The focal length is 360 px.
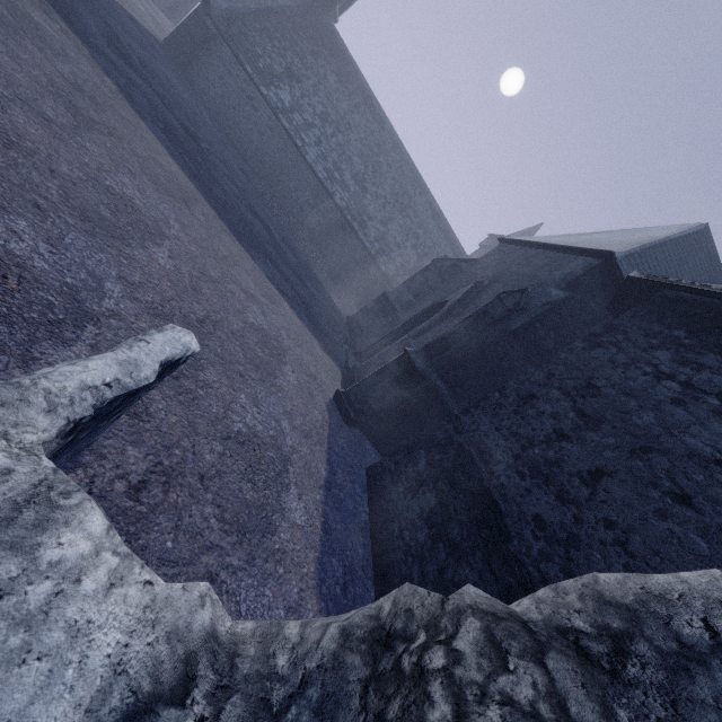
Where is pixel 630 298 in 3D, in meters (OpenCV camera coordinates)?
(6.08, -1.41, 8.16)

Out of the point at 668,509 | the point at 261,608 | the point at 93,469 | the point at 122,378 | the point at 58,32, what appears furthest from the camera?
the point at 58,32

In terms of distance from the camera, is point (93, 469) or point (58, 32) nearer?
point (93, 469)

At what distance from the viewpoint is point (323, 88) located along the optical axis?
22.4 metres

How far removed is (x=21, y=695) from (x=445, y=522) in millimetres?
6049

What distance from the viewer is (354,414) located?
9.14m

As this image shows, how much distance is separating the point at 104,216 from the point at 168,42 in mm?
20465

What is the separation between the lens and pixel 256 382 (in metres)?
6.48

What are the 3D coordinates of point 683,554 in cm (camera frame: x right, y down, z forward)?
(338, 203, 379)

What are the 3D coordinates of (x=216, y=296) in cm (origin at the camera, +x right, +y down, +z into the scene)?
(-285, -128, 710)

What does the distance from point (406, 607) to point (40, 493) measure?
1.10 meters

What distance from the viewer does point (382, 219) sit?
23750 mm

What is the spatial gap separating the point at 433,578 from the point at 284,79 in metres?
25.3

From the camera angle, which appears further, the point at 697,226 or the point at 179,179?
the point at 697,226

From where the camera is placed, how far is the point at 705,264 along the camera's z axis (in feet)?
38.1

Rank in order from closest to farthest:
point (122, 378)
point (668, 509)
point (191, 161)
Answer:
point (122, 378) < point (668, 509) < point (191, 161)

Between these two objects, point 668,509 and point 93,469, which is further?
point 668,509

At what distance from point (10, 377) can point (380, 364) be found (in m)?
9.11

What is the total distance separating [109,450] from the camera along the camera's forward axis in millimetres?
3330

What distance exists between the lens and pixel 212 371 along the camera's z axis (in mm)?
5492

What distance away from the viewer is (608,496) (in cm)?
469

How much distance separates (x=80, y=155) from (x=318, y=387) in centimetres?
623

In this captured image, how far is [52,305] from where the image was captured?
3.71 meters
